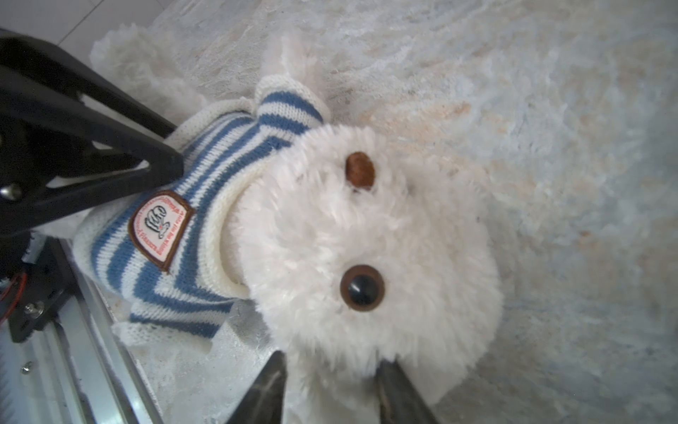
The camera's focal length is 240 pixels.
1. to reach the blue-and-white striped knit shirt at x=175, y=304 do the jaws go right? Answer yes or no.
No.
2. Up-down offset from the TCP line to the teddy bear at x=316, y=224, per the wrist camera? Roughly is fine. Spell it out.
Five centimetres up.
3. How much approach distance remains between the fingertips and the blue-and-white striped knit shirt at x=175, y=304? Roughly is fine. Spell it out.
Three centimetres.
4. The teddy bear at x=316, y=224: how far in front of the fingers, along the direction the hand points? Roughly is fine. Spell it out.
Two centimetres.
